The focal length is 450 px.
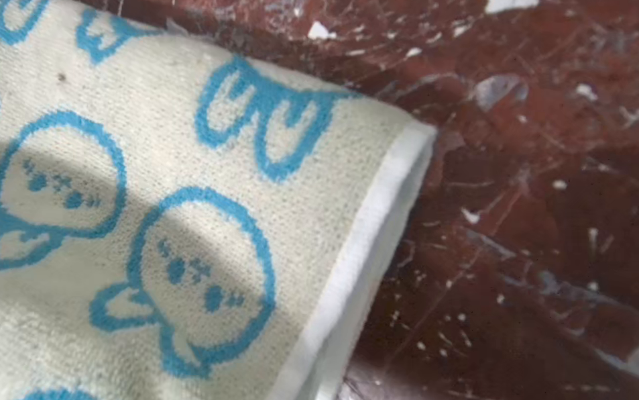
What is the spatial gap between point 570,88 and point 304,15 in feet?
0.243

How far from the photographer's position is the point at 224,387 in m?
0.109

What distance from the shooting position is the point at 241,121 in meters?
0.127

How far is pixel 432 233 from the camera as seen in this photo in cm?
14.1

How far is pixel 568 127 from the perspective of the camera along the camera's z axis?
0.439 ft

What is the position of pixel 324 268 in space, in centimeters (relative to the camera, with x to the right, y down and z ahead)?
(0.0, 1.7, 12.1)

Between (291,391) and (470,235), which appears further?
(470,235)

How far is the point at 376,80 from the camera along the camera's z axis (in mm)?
144

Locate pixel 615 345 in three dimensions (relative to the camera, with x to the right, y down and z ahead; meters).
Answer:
(0.069, 0.034, 0.132)

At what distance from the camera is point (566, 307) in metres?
0.134

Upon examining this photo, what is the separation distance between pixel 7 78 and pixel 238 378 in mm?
128

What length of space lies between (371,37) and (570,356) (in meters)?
0.096

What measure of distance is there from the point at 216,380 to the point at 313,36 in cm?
10.1

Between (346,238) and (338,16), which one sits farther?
(338,16)

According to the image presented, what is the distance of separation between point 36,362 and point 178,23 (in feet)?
0.384

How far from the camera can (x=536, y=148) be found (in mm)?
135

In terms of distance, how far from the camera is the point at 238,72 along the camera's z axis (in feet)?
0.431

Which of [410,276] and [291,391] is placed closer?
[291,391]

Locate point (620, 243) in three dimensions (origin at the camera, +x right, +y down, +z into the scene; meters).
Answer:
(0.070, 0.010, 0.132)

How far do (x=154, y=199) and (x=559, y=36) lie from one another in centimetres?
11.6

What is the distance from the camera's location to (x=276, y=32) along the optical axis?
5.95 inches
